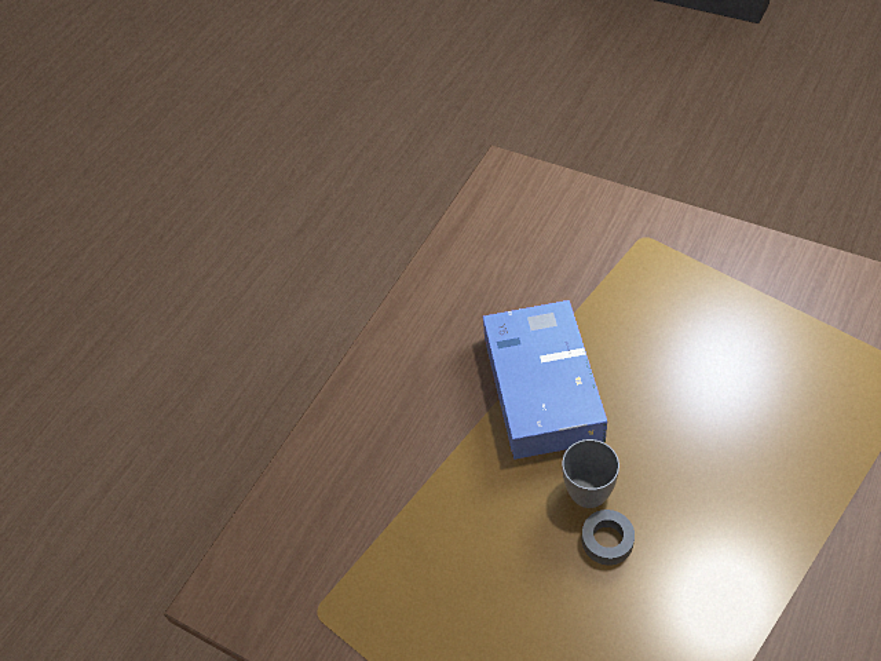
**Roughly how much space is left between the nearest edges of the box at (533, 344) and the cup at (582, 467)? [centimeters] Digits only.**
2.7

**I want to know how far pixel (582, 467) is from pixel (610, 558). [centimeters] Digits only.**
11.2

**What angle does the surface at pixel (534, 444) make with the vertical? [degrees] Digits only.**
0

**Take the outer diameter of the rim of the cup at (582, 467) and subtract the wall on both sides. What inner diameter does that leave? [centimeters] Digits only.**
5.7

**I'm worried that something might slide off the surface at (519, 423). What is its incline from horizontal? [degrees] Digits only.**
0

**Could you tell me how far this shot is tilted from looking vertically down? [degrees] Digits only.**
37

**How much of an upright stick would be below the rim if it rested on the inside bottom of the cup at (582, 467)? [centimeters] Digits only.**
5.9

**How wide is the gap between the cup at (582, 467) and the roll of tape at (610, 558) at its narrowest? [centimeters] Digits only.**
0.8

